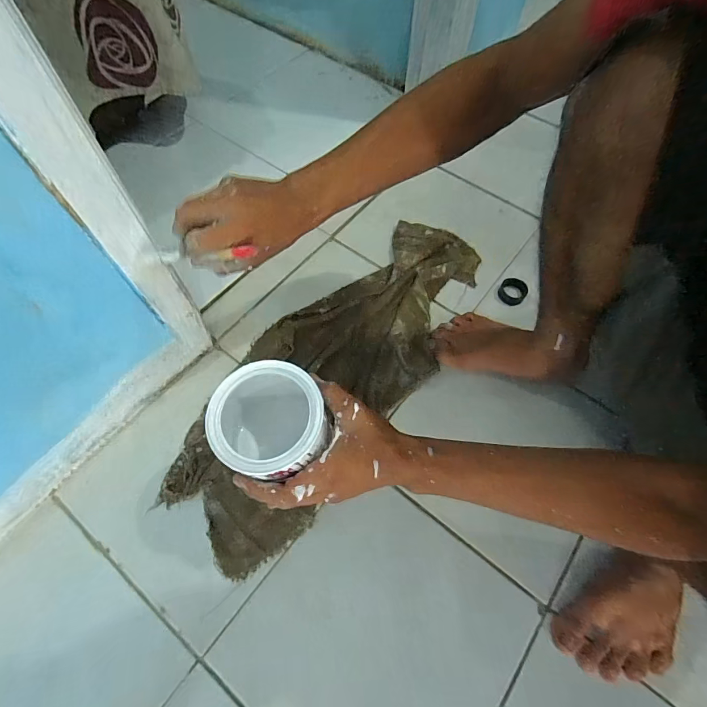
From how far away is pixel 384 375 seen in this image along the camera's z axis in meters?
0.631

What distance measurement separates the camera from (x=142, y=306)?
50.2cm

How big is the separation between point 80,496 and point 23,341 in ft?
0.836

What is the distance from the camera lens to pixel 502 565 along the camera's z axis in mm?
533

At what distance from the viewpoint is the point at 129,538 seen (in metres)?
0.528

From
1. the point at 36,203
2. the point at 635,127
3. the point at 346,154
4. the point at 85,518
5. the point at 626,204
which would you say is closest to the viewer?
the point at 635,127

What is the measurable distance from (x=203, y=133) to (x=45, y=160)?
0.674 meters

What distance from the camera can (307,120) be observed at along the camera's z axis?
0.932 meters

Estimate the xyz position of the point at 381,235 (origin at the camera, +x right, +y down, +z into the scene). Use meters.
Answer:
(0.055, -0.237, 0.805)

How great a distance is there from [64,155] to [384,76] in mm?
884

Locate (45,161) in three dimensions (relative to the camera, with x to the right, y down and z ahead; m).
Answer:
(-0.254, -0.158, 0.331)

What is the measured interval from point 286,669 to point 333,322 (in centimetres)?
47.4

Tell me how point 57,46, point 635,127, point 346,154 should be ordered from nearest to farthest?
point 635,127, point 346,154, point 57,46

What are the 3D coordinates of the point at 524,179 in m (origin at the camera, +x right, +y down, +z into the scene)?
(0.356, -0.363, 0.837)

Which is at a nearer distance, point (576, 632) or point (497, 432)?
point (576, 632)

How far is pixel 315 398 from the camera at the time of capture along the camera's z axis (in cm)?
37.0

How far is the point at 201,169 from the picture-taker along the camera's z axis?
895mm

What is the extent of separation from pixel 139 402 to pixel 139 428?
0.040 meters

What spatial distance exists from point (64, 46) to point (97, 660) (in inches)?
36.33

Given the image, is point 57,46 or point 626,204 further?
point 57,46

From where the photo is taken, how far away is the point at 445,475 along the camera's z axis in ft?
1.257

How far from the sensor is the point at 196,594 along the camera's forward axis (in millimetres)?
505

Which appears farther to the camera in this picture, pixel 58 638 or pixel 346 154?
pixel 58 638
